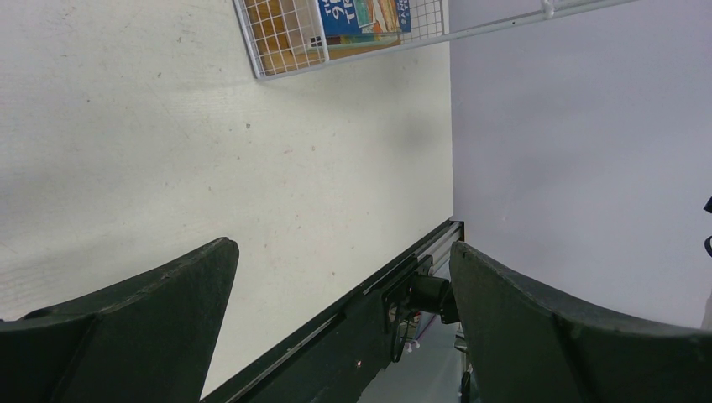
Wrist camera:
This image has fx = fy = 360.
- Is the black rail near (336, 337) at a shallower depth than the spot at (188, 156)? Answer yes or no.
- No
- distance the black rail near (336, 337) and the spot at (238, 136)
- 28.1 centimetres
- What's the camera's distance to the spot at (238, 136)?
- 32.1 centimetres
